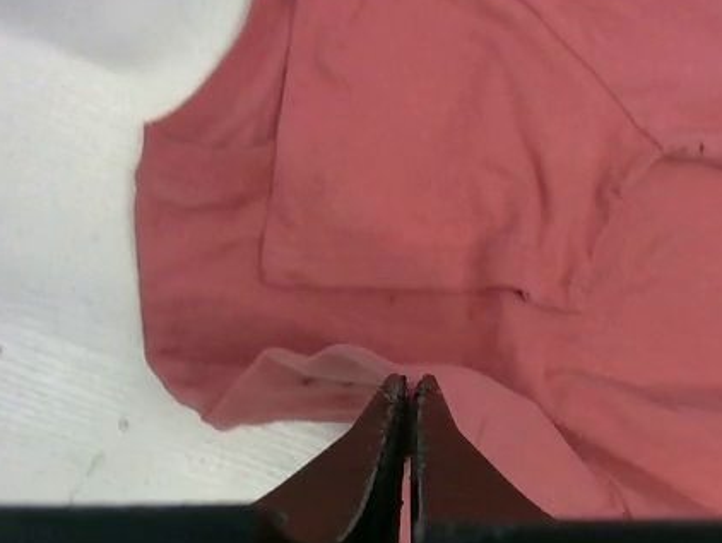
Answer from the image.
Report the depth value at the point at (683, 317). I need it in inches. Round it. Answer in JSON.
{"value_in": 14}
Is the point at (9, 435) more distant from the camera than 20 in? Answer in JSON.
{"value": false}
Any shirt in view? Answer in JSON.
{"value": true}
